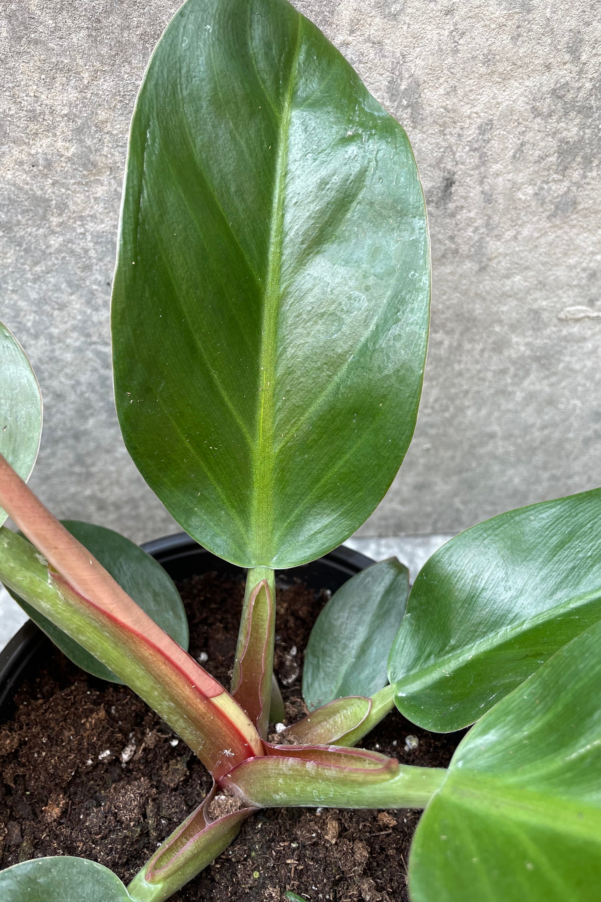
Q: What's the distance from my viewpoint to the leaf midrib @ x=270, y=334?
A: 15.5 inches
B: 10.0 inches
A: B
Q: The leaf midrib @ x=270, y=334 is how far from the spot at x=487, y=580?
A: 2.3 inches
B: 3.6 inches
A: B
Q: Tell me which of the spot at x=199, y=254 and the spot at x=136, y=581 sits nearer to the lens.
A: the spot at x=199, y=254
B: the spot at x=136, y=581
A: A
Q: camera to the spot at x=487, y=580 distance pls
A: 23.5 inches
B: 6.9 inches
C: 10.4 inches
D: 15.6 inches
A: C
